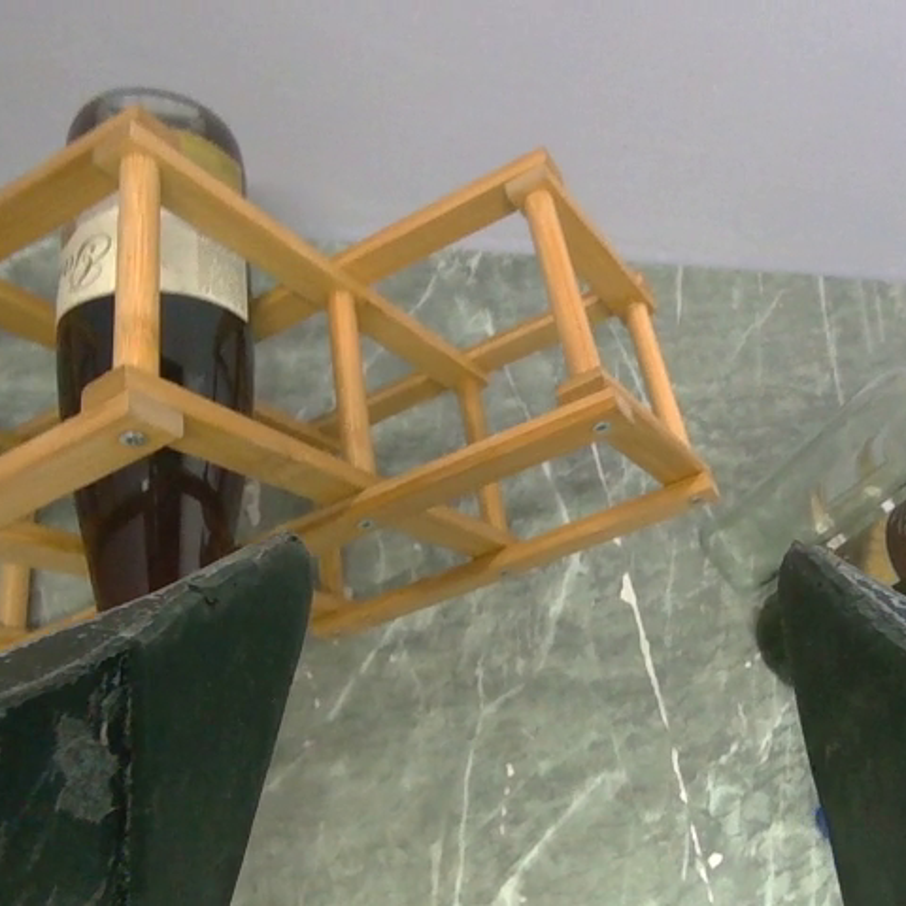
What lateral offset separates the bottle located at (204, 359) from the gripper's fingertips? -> The side-to-side move that centers the gripper on the bottle located at (204, 359) is 14.1 cm to the left.
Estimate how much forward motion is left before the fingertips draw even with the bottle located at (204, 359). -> Depth-wise, along the approach, the bottle located at (204, 359) lies in front of the fingers by 14.9 cm.
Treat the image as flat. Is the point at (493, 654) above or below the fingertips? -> The point at (493, 654) appears below the fingertips in the image.
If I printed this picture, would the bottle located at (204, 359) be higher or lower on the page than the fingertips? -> The bottle located at (204, 359) is higher in the picture.
